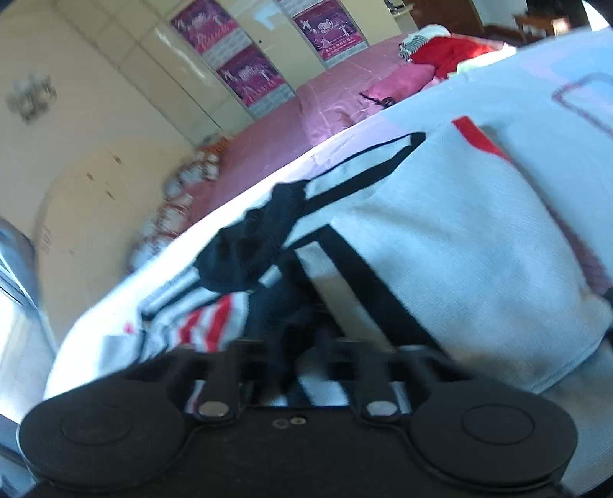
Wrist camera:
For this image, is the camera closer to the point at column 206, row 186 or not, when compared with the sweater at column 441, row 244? no
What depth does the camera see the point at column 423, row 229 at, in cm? 15.9cm
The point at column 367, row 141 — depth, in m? 0.256m
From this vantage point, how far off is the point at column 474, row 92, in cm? 21.0cm
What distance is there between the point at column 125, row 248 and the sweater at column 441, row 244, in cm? 148.6cm
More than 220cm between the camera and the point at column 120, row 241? no
